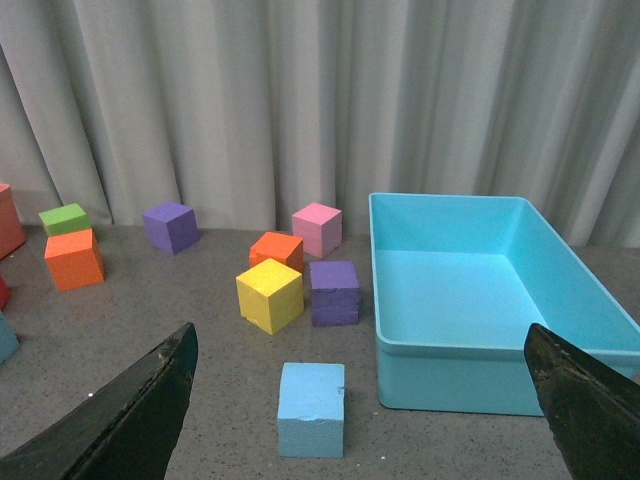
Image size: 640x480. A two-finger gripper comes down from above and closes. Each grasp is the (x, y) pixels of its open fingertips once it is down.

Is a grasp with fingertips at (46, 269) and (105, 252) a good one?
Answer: Yes

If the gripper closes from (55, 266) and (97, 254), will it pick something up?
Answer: No

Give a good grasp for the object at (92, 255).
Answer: [[44, 267], [106, 252]]

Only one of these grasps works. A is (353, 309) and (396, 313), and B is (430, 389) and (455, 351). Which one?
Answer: B

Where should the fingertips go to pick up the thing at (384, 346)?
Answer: [[358, 302], [392, 322]]

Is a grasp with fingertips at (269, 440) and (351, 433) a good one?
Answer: Yes

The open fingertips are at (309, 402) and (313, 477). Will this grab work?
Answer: No

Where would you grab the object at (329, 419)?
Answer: [[271, 409], [354, 412]]

